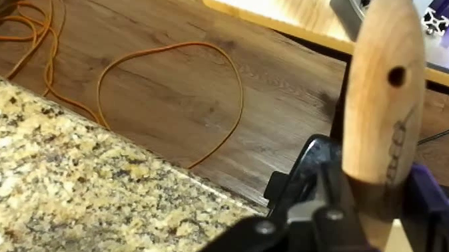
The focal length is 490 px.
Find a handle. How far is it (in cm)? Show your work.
Location: (383, 106)
Edges: (343, 113), (420, 121)
Size in pixels = √((420 − 343)² + (121 − 113)²) = 77 px
True size ≈ 2.3 cm
Distance from the camera = focal length × true size ÷ size in pixels = 490 × 2.3 ÷ 77 = 14.6 cm
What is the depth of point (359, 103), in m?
0.144
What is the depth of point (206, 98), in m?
1.454
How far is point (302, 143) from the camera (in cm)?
141.1
